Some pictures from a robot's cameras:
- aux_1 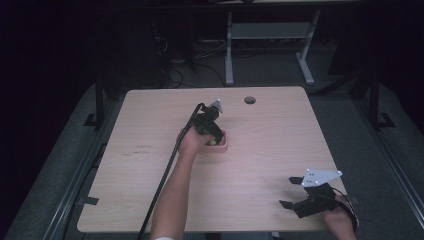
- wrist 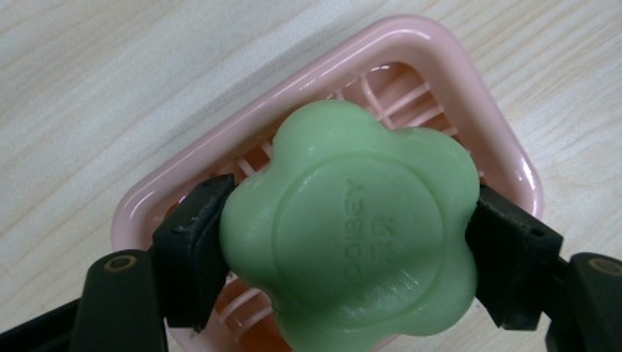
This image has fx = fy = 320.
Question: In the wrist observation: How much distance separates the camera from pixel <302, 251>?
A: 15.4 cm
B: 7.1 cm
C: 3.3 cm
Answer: B

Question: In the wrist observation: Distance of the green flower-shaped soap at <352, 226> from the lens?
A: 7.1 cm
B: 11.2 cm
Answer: A

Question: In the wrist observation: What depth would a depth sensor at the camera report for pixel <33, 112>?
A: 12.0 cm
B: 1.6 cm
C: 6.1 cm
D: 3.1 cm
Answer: A

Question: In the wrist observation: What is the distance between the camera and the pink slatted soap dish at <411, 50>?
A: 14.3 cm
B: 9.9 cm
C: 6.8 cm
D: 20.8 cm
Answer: B

